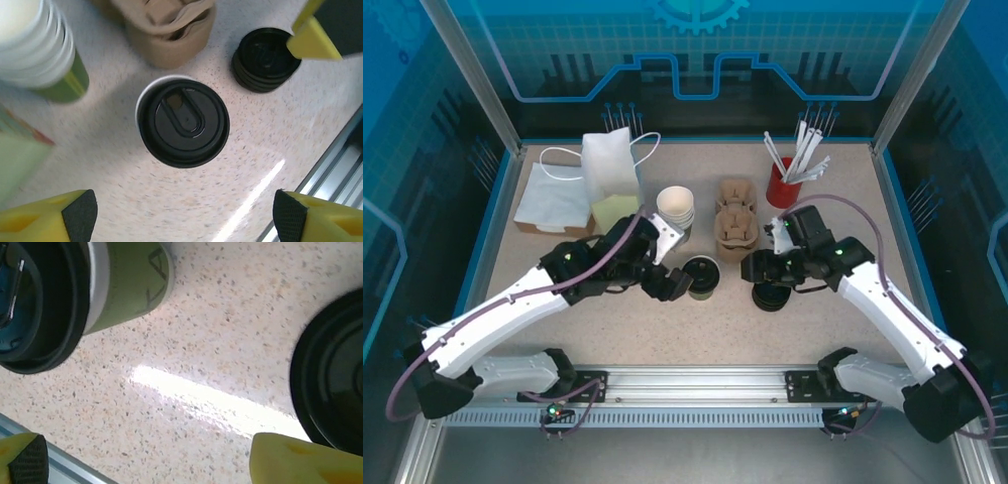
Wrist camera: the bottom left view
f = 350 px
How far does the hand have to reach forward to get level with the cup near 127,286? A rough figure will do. 12 cm
